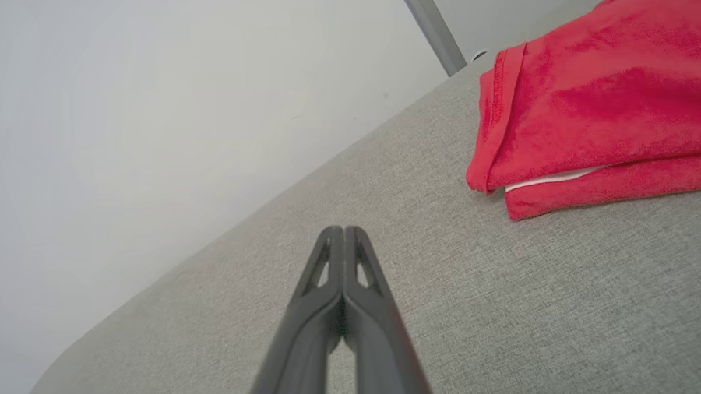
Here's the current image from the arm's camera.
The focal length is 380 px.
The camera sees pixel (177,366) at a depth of 13.3 in.
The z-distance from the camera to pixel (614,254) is 7.3 in.
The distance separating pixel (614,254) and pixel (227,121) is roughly 21.2 in.
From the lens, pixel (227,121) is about 23.3 in away.
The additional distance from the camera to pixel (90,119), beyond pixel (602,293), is 14.4 in.
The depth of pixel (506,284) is 8.2 in.
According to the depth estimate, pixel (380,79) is 24.0 in from the camera.
